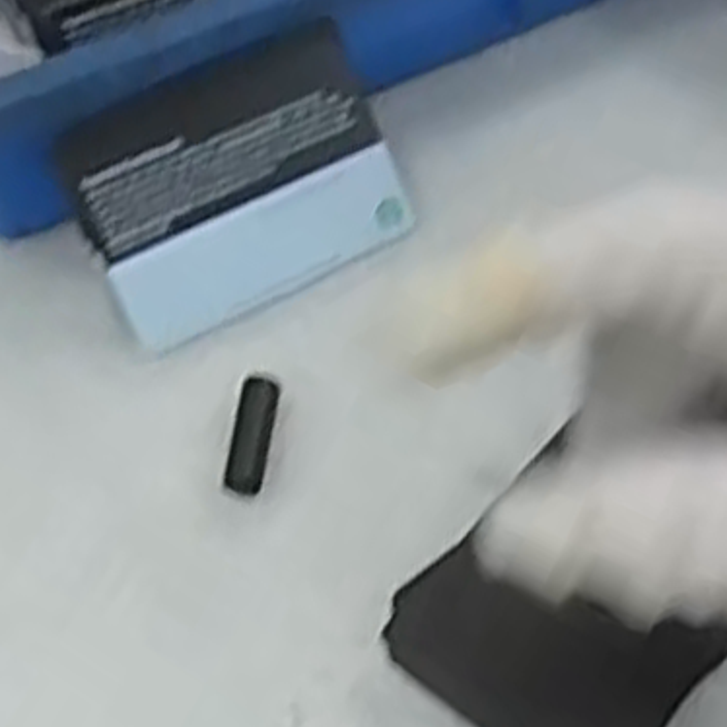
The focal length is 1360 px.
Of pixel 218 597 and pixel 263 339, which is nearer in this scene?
pixel 218 597

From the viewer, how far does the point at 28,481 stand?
33.5cm

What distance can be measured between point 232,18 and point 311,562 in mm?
140

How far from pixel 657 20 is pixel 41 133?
206mm

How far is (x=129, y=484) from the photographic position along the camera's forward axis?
333 millimetres

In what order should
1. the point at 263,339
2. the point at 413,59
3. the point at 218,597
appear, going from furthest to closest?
the point at 413,59 > the point at 263,339 > the point at 218,597

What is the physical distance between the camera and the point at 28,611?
316 mm

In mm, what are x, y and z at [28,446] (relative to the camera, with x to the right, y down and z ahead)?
(-84, 20, 341)

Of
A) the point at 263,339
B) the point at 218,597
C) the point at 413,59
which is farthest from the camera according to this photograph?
the point at 413,59

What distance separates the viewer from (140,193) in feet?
1.156

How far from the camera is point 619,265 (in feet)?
0.685

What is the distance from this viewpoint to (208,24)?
1.131 feet

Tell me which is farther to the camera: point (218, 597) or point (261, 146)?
point (261, 146)

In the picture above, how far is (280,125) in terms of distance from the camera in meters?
0.365

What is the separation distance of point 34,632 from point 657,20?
0.268 meters

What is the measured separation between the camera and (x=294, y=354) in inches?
14.04

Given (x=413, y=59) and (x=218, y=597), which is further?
(x=413, y=59)

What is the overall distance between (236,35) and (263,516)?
12.4 cm

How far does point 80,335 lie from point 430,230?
0.100m

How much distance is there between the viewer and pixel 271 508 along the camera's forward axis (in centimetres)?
33.0

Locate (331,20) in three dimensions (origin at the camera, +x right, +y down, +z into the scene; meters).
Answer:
(-0.009, -0.094, 0.362)

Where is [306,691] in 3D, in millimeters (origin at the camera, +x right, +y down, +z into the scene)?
(-13, 71, 305)
